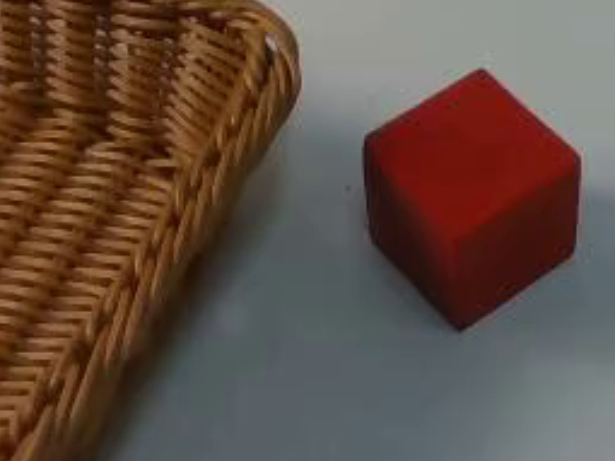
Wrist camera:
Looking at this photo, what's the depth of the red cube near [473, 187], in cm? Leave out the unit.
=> 44
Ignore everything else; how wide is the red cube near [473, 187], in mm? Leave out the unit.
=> 69
